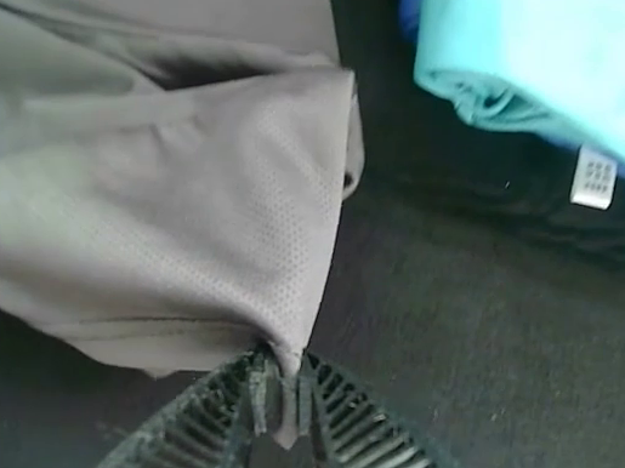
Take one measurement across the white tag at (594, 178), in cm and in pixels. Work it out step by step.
True span ≈ 1.4 cm
Endpoints: (574, 174), (614, 183)
Span in the image = √((614 - 574)² + (183 - 174)²) = 41 px
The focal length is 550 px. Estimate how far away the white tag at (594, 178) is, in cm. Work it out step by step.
Distance from the camera = focal length × true span / span in the image = 550 × 1.4 / 41 = 18.8 cm
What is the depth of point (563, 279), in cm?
21.6
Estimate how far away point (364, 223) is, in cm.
20.5
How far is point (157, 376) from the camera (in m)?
0.200
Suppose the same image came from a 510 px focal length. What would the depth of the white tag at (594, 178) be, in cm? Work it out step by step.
Distance from the camera = focal length × true span / span in the image = 510 × 1.4 / 41 = 17.4 cm
